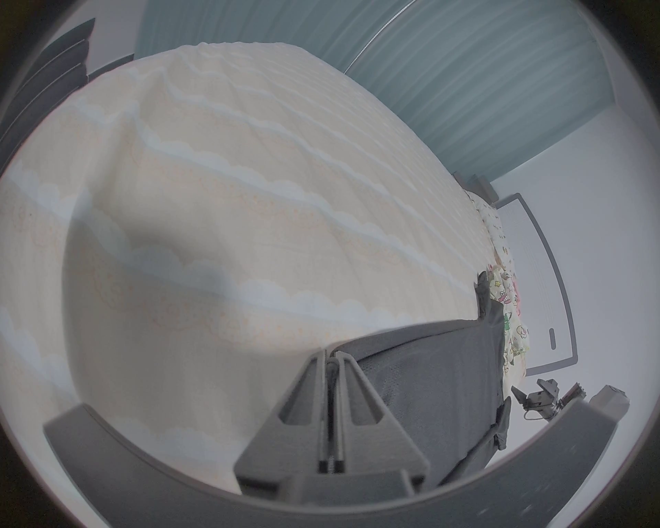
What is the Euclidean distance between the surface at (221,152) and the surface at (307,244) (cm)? approximately 9.4 centimetres
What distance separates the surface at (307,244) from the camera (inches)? approximately 4.5 inches
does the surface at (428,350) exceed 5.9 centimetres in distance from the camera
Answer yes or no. yes
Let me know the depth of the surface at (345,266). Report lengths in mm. approximately 126 millimetres
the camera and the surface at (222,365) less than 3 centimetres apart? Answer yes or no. no
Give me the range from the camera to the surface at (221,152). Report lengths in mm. approximately 104 millimetres
